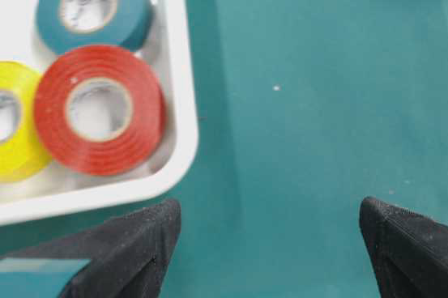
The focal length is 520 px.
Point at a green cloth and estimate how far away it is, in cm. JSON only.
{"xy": [335, 101], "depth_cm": 30.2}
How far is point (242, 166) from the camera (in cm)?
30.2
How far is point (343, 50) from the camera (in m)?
0.31
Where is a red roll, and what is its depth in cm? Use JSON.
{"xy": [85, 65], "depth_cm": 29.4}
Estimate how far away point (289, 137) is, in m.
0.30
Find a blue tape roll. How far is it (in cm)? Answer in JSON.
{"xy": [125, 28], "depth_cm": 31.4}
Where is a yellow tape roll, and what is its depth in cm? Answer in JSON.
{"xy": [24, 155], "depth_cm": 30.7}
